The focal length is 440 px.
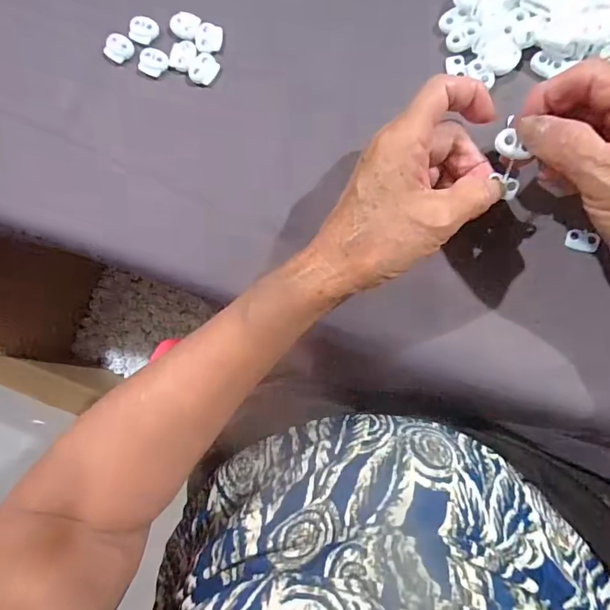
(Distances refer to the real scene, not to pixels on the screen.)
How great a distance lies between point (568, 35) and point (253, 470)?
1.185ft

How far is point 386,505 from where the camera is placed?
0.258 metres

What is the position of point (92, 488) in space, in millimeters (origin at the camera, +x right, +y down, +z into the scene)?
(-119, 103, 247)

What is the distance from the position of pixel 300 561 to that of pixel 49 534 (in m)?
0.135

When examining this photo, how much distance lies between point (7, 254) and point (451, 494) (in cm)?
75.8

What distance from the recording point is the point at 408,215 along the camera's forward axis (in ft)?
0.718

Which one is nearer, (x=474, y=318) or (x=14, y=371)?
(x=474, y=318)

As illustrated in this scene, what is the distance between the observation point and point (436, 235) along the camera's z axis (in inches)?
8.72

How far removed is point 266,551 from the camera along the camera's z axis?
0.257 metres

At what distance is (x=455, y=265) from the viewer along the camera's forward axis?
28.5cm

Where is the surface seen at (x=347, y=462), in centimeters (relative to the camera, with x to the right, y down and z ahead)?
(2.8, 10.4, 29.1)

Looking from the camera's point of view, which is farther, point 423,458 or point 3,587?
point 423,458

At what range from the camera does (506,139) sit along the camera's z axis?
244 millimetres

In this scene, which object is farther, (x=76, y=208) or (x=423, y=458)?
(x=76, y=208)

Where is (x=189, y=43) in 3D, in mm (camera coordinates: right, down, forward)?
(-84, -190, 319)

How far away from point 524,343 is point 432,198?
0.116 metres

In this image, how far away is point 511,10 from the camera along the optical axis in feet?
0.950

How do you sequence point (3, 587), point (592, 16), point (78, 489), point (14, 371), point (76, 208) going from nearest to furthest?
1. point (3, 587)
2. point (78, 489)
3. point (592, 16)
4. point (14, 371)
5. point (76, 208)

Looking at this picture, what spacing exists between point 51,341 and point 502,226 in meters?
0.832

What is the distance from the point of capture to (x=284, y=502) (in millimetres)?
281

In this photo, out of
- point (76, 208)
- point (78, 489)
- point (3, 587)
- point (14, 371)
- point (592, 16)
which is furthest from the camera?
point (76, 208)

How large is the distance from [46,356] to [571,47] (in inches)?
35.67

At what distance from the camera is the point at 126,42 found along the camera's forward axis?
32.6cm
